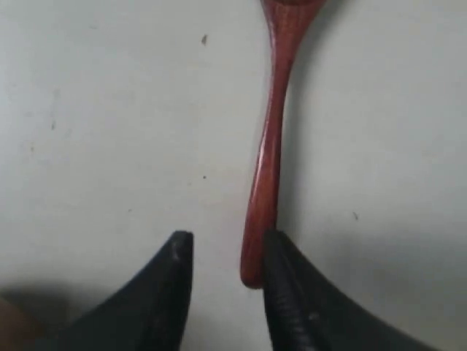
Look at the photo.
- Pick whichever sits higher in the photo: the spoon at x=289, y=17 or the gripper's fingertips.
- The spoon at x=289, y=17
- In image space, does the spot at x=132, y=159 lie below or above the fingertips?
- Above
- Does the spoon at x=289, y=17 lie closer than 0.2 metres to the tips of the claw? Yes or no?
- Yes
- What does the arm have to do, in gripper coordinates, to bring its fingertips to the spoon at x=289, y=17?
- 0.026 metres to the right / 0.075 metres up / 0.067 metres forward
